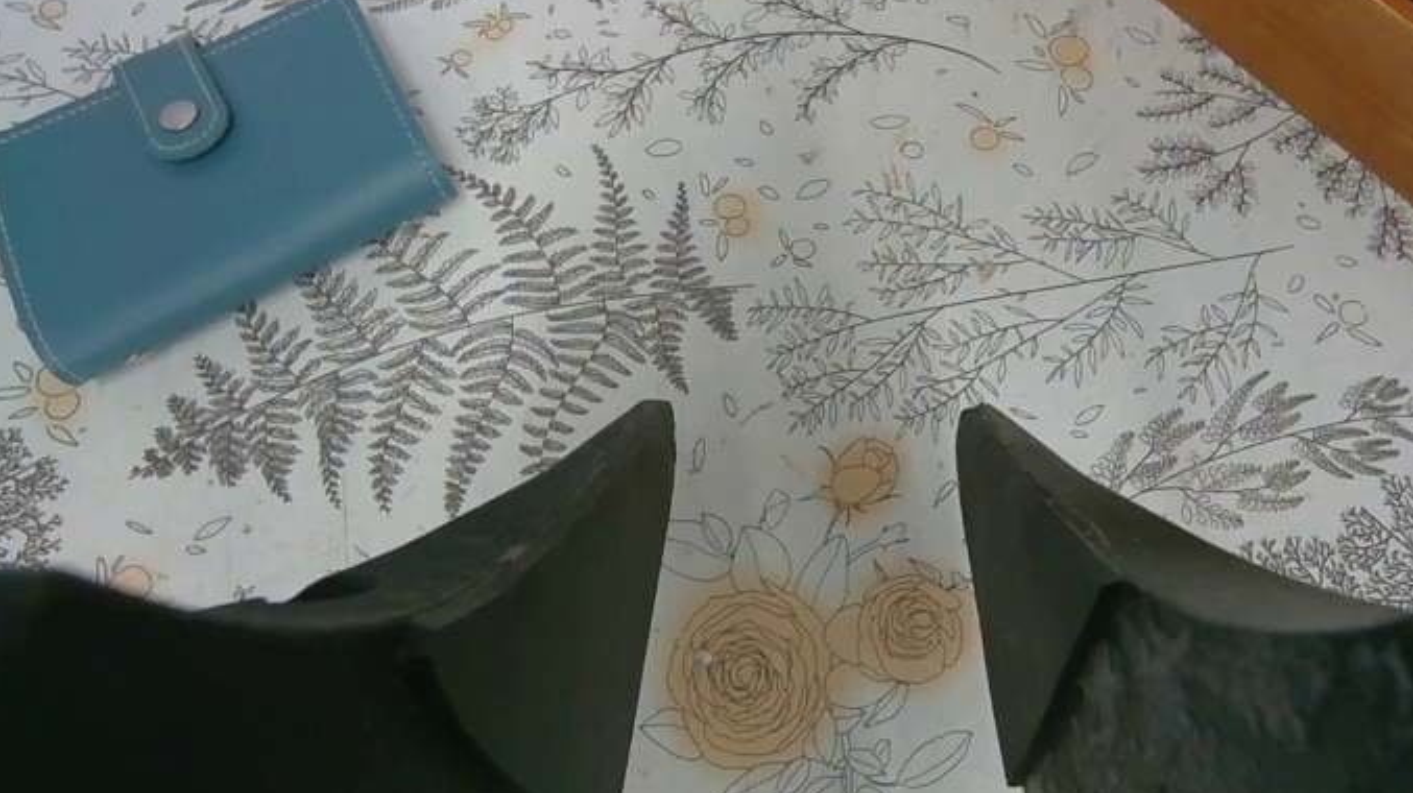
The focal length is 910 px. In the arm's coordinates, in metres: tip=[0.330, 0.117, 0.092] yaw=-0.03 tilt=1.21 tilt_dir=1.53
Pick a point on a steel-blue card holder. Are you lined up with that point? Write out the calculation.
Steel-blue card holder: at (222, 170)
Spot straight below the gripper: (806, 499)
Error right in the image ≈ -0.151 m
Error up in the image ≈ 0.080 m
Image right, in the arm's axes = (cos(yaw), sin(yaw)) = (cos(-0.03), sin(-0.03)) = (1.000, -0.030)
Image up, in the arm's axes = (-sin(yaw), cos(yaw)) = (0.030, 1.000)
Move = error right * image right + error up * image up = -0.151 * (1.000, -0.030) + 0.080 * (0.030, 1.000) = (-0.149, 0.085) m
Target = tip + move = (0.330, 0.117) + (-0.149, 0.085) = (0.181, 0.202) m
Distance to move = sqrt((-0.149)^2 + 0.085^2) = 0.172 m
Lined up (within 0.02 m)? 0.172 >= 0.02, so no
